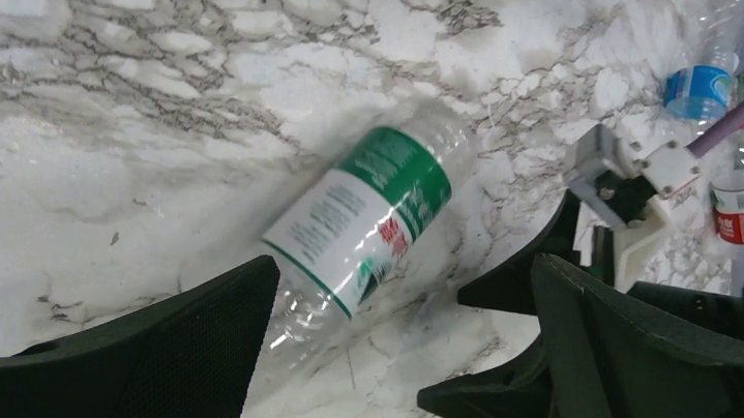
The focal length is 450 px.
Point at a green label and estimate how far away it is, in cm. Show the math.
Position in the image: (389, 160)
Edge pixels: (361, 139), (438, 211)
Span in pixels = √((438 − 361)² + (211 − 139)²) = 105 px
True span ≈ 6.1 cm
Depth = focal length × true span / span in pixels = 450 × 6.1 / 105 = 26.1 cm
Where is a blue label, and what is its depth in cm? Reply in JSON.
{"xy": [703, 81], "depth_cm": 51.0}
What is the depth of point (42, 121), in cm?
19.0
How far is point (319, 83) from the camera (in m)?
0.267
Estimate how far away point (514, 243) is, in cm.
38.7
